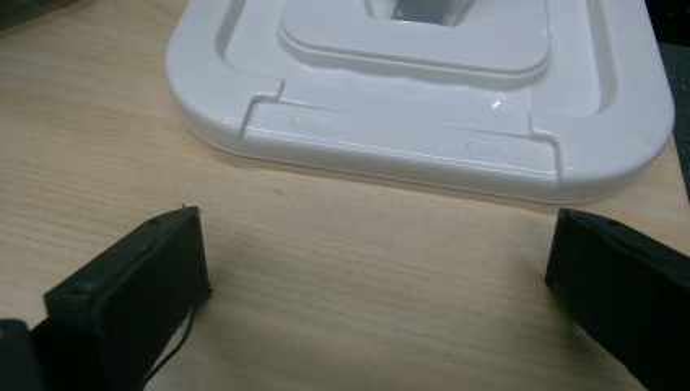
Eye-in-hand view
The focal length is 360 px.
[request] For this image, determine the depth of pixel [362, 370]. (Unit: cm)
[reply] 8.6
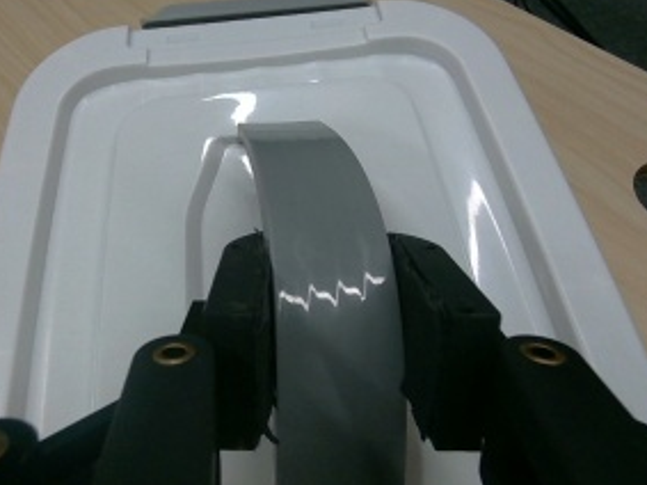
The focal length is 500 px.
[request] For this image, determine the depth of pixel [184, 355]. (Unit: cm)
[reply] 7.1
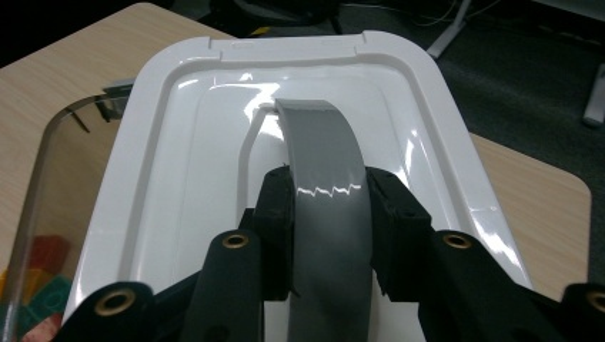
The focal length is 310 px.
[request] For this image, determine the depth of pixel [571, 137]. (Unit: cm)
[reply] 129.2
